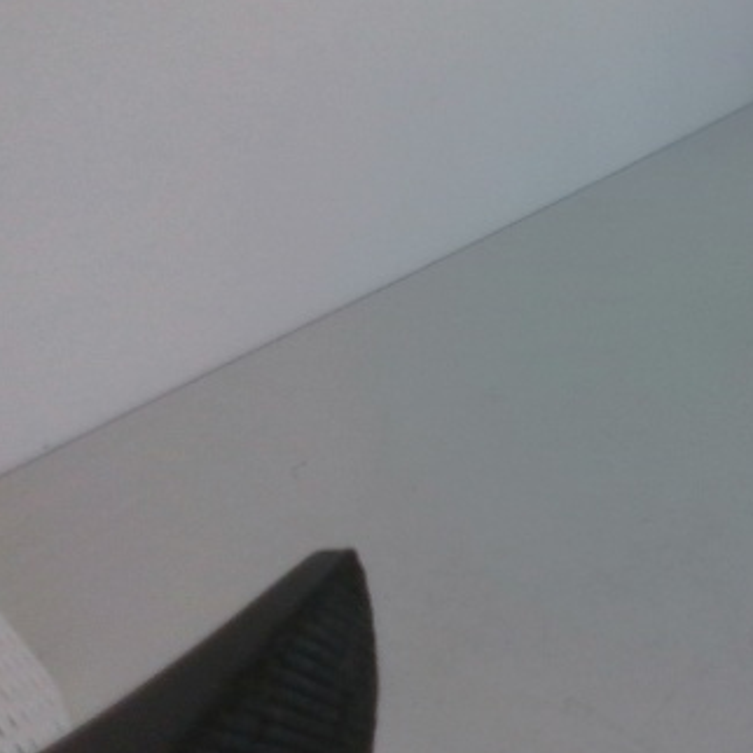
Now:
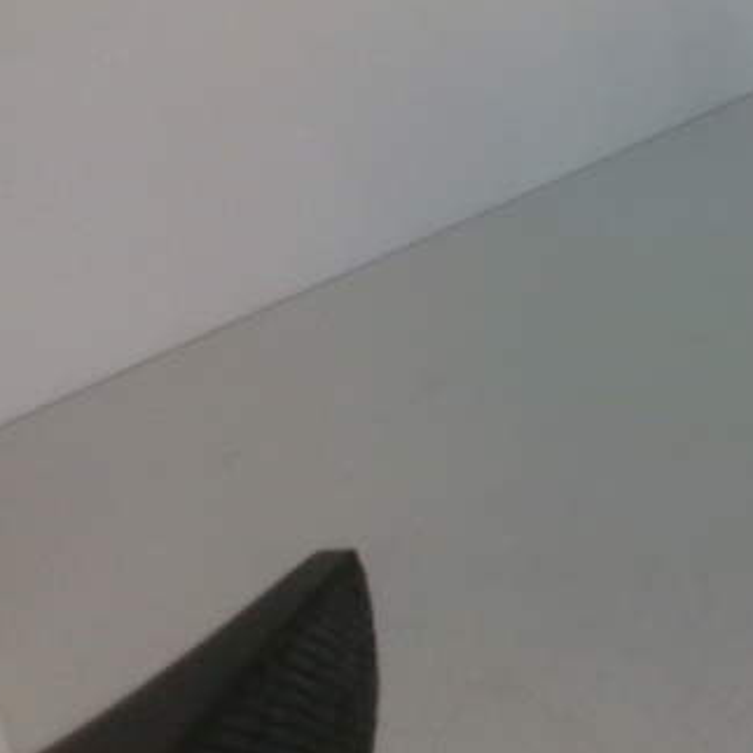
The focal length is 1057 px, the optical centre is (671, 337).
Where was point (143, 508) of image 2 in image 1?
[210, 513]
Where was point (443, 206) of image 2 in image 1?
[499, 198]
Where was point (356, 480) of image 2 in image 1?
[418, 484]
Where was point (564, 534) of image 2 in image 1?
[628, 540]
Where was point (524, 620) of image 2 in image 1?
[589, 631]
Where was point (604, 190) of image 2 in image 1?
[662, 176]
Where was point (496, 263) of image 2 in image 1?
[554, 255]
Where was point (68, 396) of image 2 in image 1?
[135, 398]
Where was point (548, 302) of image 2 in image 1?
[607, 296]
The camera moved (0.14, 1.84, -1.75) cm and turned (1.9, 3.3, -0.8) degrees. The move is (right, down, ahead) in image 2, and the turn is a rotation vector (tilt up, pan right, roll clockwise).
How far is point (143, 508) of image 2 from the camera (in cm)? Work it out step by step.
Match in image 1: (210, 513)
Lens distortion: small
Without the rotation = (210, 513) rotated by (-1.9, -3.3, 0.8) degrees = (130, 548)
Shift in y = 548 - 508 = 40 px
Pixels from centre = 548 - 337 = 211 px
Depth = (focal length · move down - pixels from centre · move ahead) / shift = (1057 · 1.84 - 211 · (-1.75)) / 40 = (1944.88 - (-369.25)) / 40 = 2314.13 / 40 = 57.9 cm
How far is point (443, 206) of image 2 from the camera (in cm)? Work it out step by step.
Match in image 1: (499, 198)
Lens distortion: small
Without the rotation = (499, 198) rotated by (-1.9, -3.3, 0.8) degrees = (438, 229)
Shift in y = 229 - 206 = 23 px
Pixels from centre = 229 - 337 = -108 px
Depth = (focal length · move down - pixels from centre · move ahead) / shift = (1057 · 1.84 - (-108) · (-1.75)) / 23 = (1944.88 - 189) / 23 = 1755.88 / 23 = 76.3 cm
